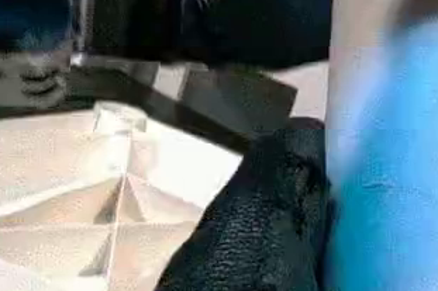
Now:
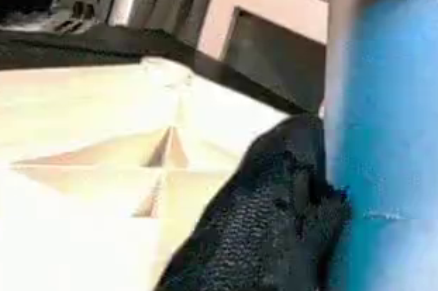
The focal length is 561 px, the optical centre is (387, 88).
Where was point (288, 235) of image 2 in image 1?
on the gripper
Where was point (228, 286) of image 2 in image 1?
on the gripper
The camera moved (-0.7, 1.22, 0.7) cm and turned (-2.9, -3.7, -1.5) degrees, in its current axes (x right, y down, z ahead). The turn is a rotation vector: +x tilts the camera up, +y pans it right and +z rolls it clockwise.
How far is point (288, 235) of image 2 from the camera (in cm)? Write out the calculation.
Same point in image 1: it moves with the camera, so can't triangulate
Depth by eye ~ 7.7 cm
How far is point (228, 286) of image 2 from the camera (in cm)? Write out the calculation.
Same point in image 1: it moves with the camera, so can't triangulate
Depth by eye ~ 6.7 cm
